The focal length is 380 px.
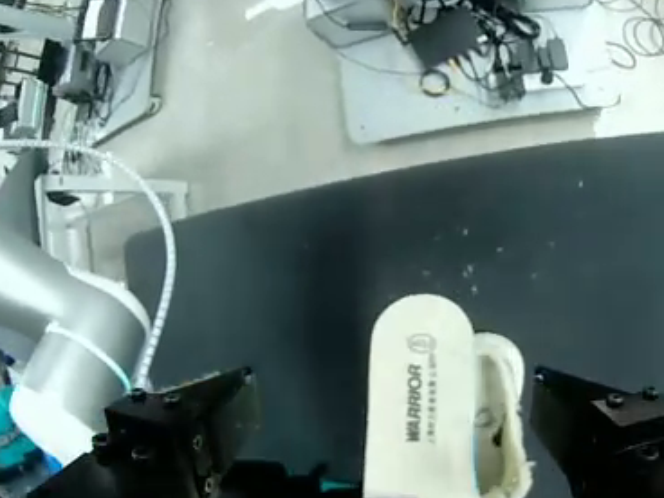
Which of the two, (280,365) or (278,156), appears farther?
(278,156)

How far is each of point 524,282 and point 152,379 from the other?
24.19 inches

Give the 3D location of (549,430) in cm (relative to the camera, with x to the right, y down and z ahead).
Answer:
(5.6, 4.9, 8.1)

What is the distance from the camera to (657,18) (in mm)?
679

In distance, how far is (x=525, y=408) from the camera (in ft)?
1.105

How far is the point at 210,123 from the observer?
1.447m

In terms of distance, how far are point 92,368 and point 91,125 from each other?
6.760ft

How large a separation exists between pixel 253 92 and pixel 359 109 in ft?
1.626

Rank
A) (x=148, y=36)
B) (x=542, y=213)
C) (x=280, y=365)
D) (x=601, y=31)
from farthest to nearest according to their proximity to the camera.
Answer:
(x=148, y=36), (x=601, y=31), (x=280, y=365), (x=542, y=213)

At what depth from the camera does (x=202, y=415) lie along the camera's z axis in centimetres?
7.2

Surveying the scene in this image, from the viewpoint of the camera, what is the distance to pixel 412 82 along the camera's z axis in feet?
3.260

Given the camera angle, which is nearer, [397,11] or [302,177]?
[397,11]

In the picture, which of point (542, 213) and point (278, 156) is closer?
point (542, 213)

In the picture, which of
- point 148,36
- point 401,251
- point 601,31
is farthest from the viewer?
point 148,36

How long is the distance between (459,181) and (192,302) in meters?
0.400

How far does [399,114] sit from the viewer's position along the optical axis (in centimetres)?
102.3

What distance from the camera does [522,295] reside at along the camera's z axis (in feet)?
1.092

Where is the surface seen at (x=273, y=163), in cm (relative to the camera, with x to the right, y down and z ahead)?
(-21.2, -30.0, 132.1)

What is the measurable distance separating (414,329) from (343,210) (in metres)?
0.210

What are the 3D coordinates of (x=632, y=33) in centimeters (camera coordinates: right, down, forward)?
(86.3, -65.6, 73.3)

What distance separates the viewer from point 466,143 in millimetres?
1015

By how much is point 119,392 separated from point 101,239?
5.796ft

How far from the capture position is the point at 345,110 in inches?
43.17
